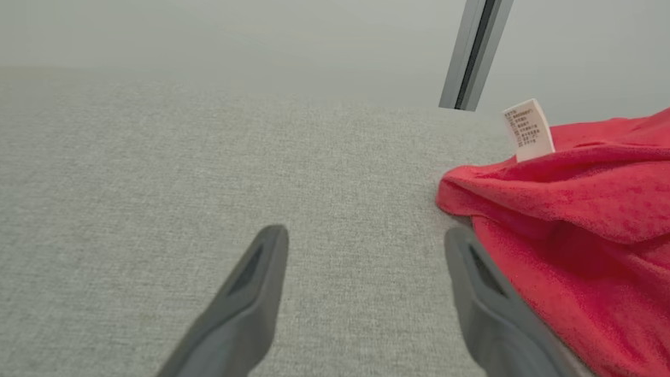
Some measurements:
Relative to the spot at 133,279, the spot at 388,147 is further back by 12.4 centimeters.
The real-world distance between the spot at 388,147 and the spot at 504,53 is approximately 47.0 centimeters.
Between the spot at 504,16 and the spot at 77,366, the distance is 69.1 centimeters.
